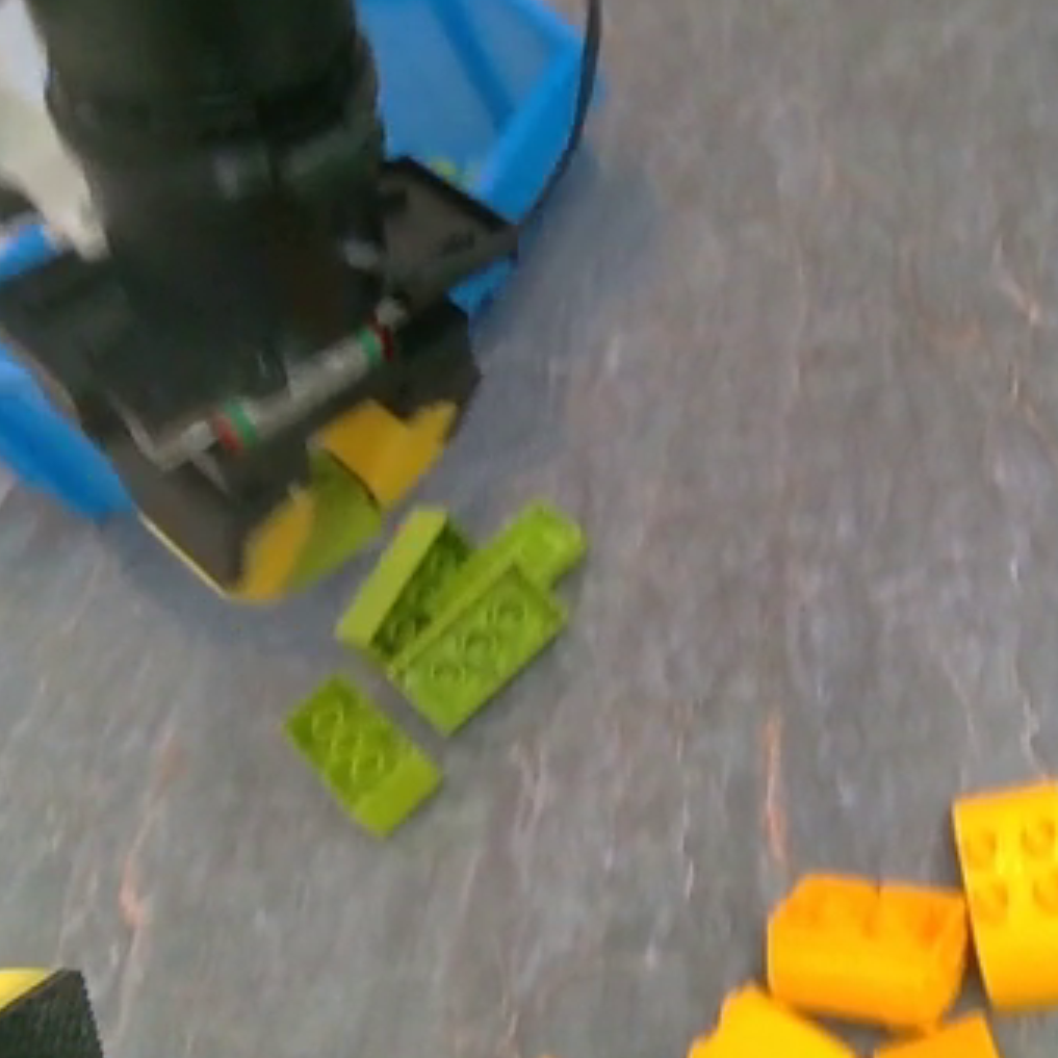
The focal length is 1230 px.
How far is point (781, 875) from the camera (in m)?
0.381
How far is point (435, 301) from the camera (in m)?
0.276
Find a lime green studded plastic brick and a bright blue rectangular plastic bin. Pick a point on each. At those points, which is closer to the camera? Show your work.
Lime green studded plastic brick: at (369, 763), depth ≈ 44.5 cm
Bright blue rectangular plastic bin: at (482, 60), depth ≈ 67.7 cm
Compare the depths: 44.5 < 67.7
Closer: lime green studded plastic brick
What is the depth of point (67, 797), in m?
0.524
